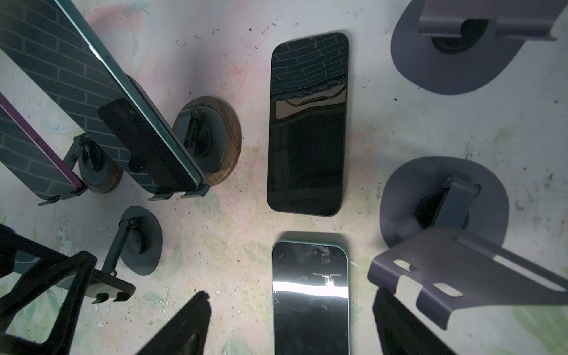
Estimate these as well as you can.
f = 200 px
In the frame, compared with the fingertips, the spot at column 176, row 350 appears lower.
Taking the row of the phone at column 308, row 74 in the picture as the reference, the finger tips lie below it.
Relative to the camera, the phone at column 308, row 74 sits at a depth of 18.1 cm.
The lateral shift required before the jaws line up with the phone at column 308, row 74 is 2.1 cm to the right.
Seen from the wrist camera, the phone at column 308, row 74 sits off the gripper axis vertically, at 9.0 cm up.
